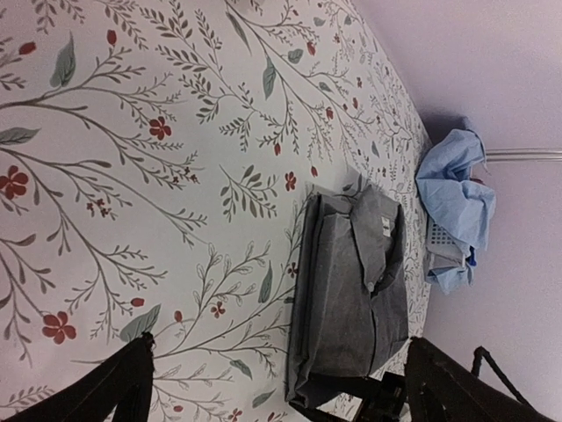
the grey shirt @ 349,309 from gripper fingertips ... 0.234 m.
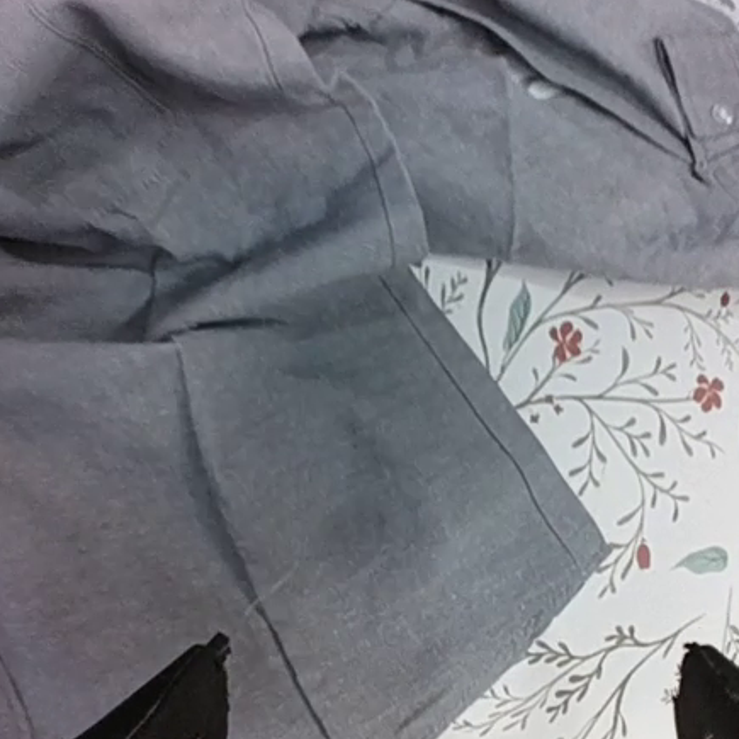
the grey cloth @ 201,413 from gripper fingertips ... 0.125 m.
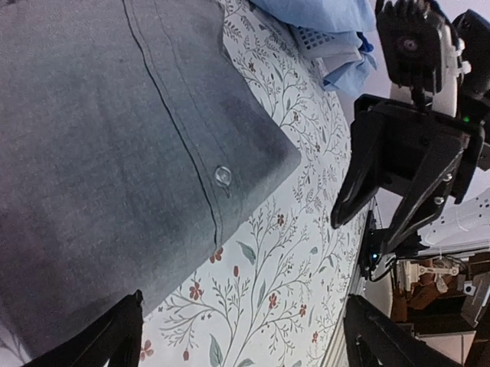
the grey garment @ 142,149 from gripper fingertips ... 0.090 m.
